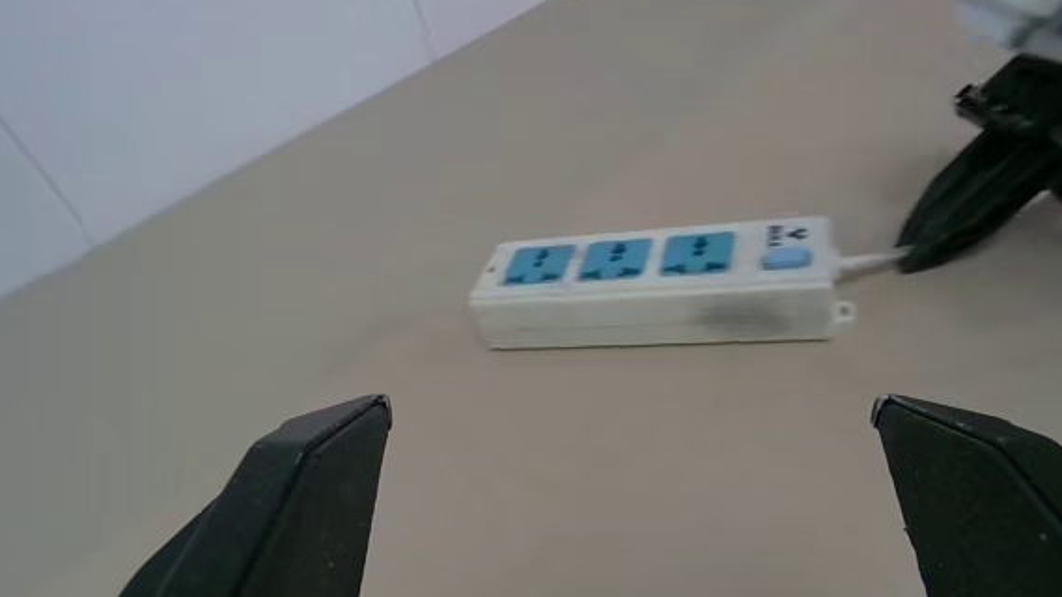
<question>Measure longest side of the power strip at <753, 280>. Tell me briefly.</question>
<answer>The length of the power strip at <753, 280> is about 17.0 cm.</answer>
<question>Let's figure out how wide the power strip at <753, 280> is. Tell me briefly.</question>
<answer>The breadth of the power strip at <753, 280> is about 5.7 cm.</answer>
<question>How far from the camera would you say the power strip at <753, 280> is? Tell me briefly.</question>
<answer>The range from the camera to the power strip at <753, 280> is 31.3 cm.</answer>
